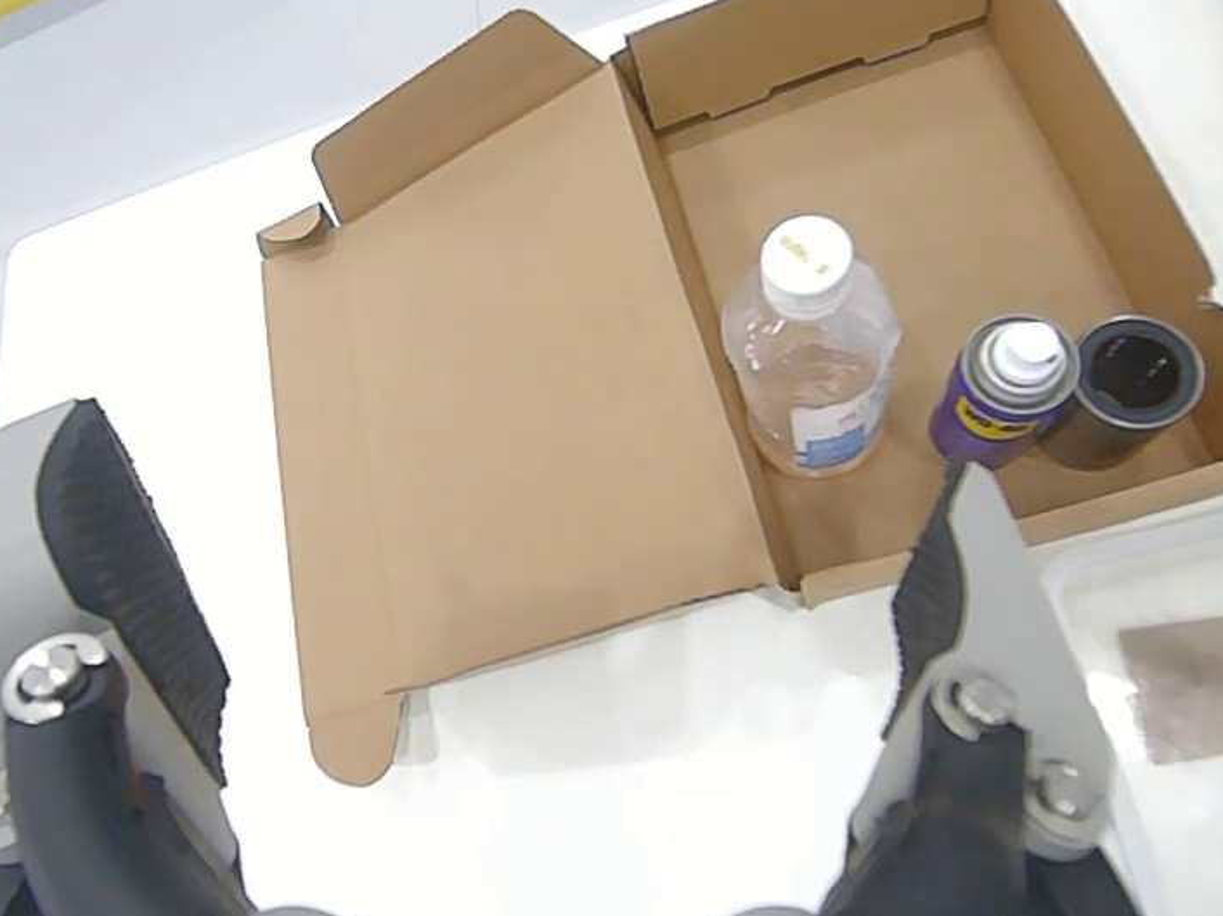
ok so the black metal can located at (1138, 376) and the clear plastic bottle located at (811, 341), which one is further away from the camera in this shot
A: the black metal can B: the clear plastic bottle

A

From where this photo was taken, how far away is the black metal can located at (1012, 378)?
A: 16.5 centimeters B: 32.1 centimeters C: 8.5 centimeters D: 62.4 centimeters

B

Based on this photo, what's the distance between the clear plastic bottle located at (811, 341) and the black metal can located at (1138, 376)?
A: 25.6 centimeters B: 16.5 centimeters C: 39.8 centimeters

B

